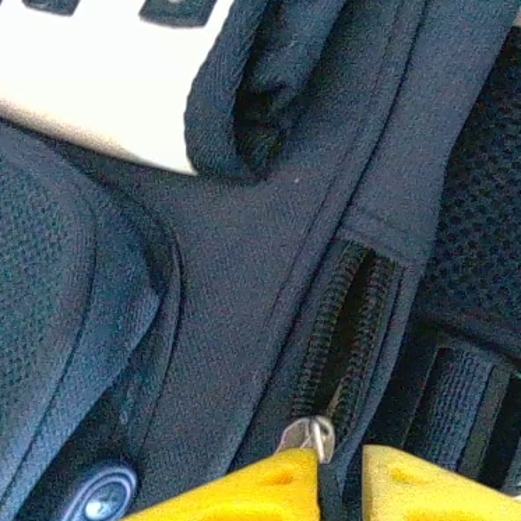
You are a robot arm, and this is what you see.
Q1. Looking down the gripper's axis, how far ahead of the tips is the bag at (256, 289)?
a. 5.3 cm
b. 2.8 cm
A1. b

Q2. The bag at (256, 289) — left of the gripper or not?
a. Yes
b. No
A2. a

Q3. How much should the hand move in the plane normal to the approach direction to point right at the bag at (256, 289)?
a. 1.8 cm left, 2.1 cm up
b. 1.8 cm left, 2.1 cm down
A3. a

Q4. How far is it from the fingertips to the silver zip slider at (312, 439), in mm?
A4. 9 mm

